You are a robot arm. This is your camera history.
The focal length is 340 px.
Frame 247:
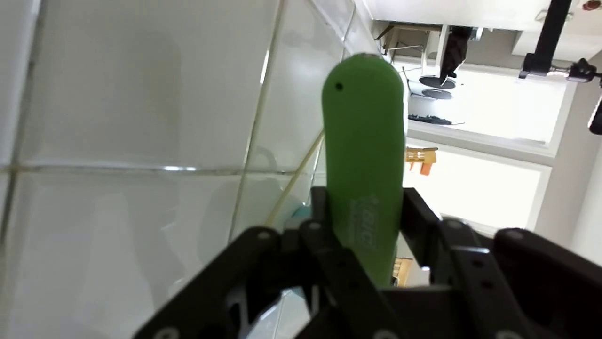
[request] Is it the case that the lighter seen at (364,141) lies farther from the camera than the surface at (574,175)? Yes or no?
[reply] No
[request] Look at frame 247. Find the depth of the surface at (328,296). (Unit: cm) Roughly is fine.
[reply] 9 centimetres
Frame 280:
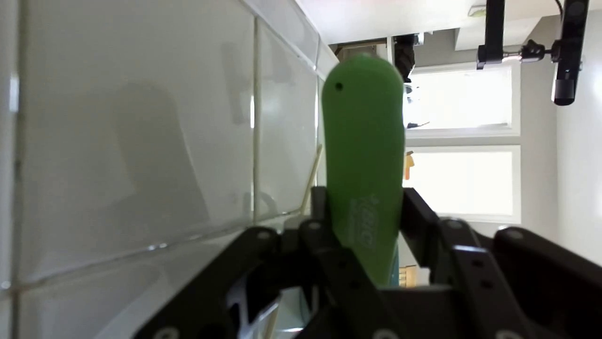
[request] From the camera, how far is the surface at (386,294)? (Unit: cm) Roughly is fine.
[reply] 9 centimetres
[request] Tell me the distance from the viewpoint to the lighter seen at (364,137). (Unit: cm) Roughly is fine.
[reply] 14 centimetres
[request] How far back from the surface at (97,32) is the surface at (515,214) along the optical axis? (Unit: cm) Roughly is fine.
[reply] 438 centimetres
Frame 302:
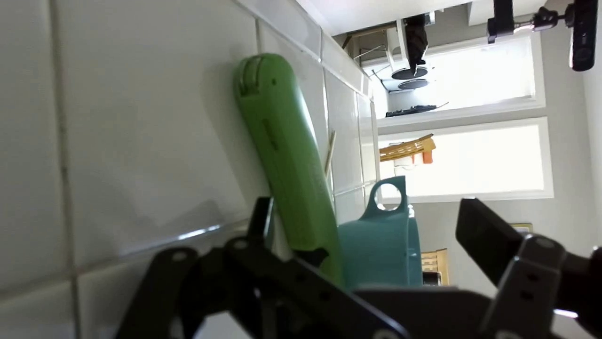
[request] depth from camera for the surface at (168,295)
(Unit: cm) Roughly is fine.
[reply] 9 centimetres
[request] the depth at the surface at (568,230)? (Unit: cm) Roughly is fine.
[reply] 412 centimetres
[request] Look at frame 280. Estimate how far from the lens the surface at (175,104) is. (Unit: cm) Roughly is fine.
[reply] 12 centimetres
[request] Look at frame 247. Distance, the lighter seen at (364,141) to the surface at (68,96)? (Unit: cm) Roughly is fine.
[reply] 10 centimetres
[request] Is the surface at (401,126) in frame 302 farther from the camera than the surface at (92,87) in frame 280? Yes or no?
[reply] Yes
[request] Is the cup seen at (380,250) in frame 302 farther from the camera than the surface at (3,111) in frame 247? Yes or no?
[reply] Yes
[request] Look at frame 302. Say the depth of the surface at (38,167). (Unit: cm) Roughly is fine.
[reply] 9 centimetres
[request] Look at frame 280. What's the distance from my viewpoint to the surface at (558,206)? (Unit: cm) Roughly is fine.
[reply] 423 centimetres
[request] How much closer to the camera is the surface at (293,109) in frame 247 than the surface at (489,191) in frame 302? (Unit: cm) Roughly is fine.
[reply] 439 centimetres
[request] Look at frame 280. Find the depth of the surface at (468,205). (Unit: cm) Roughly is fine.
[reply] 473 centimetres
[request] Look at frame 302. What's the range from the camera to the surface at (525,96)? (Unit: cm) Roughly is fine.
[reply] 437 centimetres
